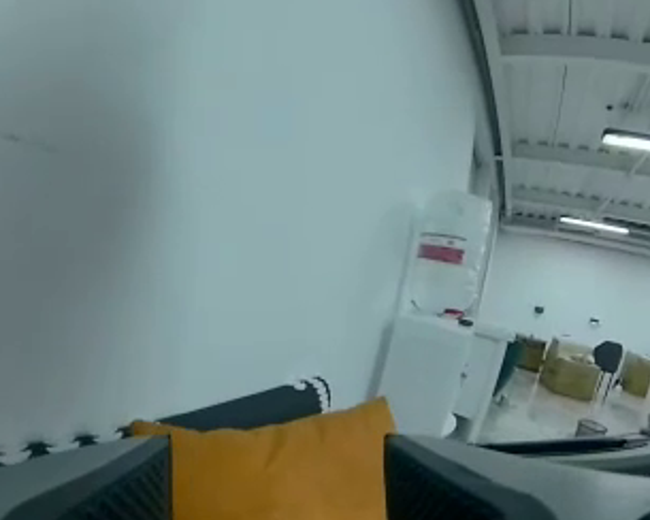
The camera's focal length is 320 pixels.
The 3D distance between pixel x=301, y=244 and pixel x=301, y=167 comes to 0.16 metres.
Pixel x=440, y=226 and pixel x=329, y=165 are 0.61 metres apart.
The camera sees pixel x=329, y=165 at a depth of 0.74 metres.
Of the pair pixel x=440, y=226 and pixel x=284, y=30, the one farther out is pixel x=440, y=226.
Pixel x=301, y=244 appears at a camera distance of 0.70 metres.
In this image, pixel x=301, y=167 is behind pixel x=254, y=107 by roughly 0.13 metres.
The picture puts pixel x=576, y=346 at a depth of 4.16 metres.
